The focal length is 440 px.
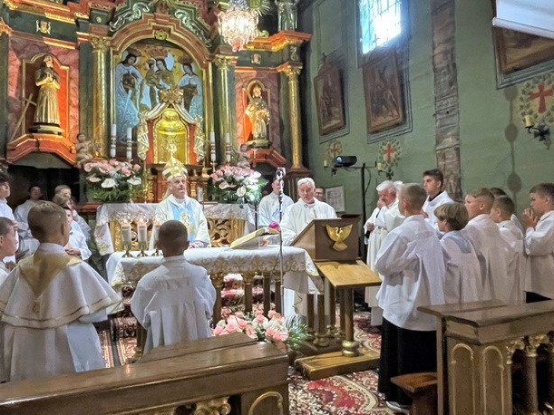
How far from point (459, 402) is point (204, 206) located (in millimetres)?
6378

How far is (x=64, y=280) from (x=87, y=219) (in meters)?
6.67

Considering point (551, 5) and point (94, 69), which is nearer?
point (551, 5)

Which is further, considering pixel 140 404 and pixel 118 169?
pixel 118 169

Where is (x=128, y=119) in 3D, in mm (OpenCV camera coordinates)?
(-3203, -1903, 9408)

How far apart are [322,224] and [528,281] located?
2199 mm

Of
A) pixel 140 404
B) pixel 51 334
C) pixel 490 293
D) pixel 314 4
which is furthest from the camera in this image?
pixel 314 4

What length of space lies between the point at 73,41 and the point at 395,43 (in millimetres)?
6479

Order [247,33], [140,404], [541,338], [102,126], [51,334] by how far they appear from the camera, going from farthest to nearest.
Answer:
1. [102,126]
2. [247,33]
3. [541,338]
4. [51,334]
5. [140,404]

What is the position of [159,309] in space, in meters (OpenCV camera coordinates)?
(-0.76, 0.65, 2.79)

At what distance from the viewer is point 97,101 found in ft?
29.0

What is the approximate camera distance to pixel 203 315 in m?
2.89

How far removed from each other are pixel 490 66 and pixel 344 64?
380cm

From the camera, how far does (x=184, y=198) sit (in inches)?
228

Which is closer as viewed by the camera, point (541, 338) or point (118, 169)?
point (541, 338)

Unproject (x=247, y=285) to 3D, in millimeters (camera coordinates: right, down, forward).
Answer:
(-312, 816, 4542)

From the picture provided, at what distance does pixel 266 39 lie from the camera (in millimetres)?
10675

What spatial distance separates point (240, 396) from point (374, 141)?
24.3 feet

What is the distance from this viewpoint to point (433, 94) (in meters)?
7.10

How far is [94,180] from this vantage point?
7.09m

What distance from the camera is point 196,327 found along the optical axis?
286 cm

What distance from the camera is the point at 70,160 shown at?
8572 millimetres

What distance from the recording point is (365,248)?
825 centimetres
